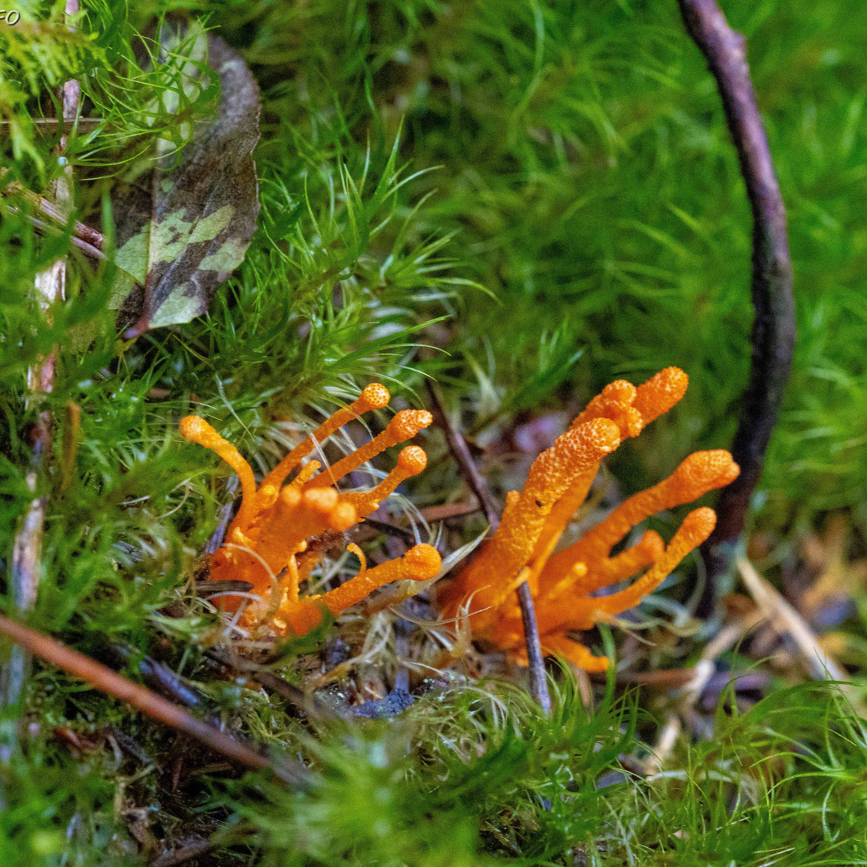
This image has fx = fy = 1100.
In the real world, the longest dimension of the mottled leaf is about 45 mm.
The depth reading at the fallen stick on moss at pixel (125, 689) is 136 mm.
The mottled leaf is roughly 21 mm across.
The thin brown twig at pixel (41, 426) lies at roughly 147 mm from the camera.
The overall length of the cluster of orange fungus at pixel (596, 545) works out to 51 mm.
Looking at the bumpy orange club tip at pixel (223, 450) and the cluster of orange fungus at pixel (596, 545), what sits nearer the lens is the bumpy orange club tip.
